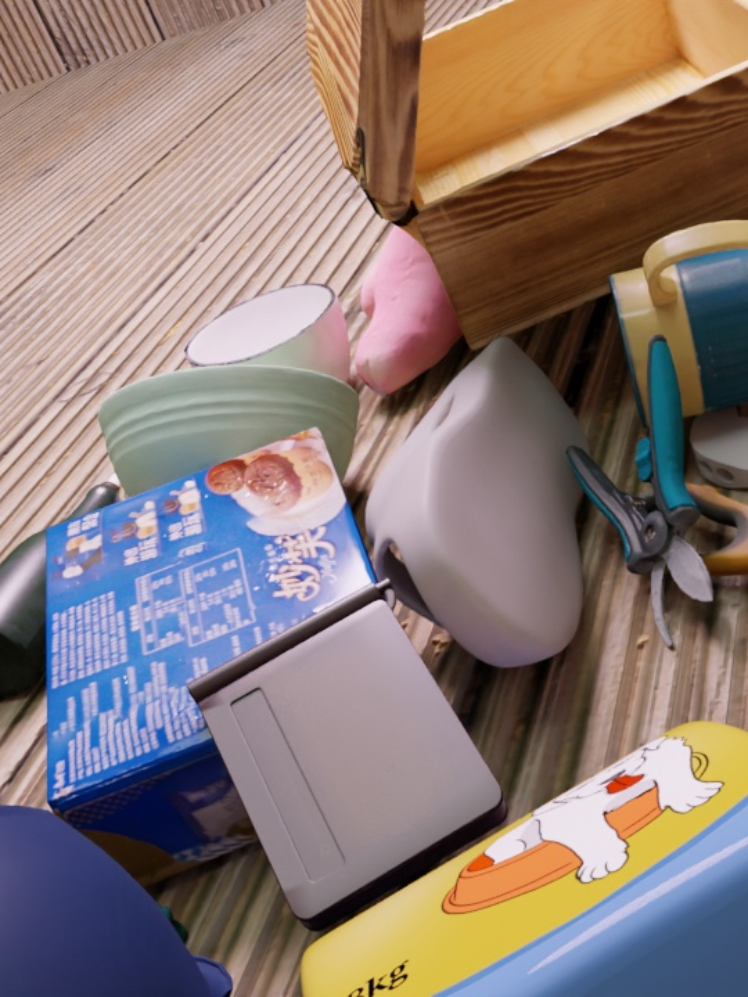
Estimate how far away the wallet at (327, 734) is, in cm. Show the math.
Edge pixels: (269, 638), (405, 885)
True span across the line of sight ≈ 10.8 cm
Span in pixels = √((405 − 269)² + (885 − 638)²) = 282 px
Focal length ≈ 1270 px
Distance from the camera = focal length × true span ÷ span in pixels = 1270 × 10.8 ÷ 282 = 48.6 cm
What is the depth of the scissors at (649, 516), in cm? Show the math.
Edge pixels: (657, 337), (704, 603)
True span across the line of sight ≈ 12.9 cm
Span in pixels = √((704 − 657)² + (603 − 337)²) = 270 px
Distance from the camera = focal length × true span ÷ span in pixels = 1270 × 12.9 ÷ 270 = 60.7 cm
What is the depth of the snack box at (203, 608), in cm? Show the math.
Edge pixels: (209, 469), (209, 861)
True span across the line of sight ≈ 18.7 cm
Span in pixels = 861 − 469 = 392 px
Distance from the camera = focal length × true span ÷ span in pixels = 1270 × 18.7 ÷ 392 = 60.6 cm
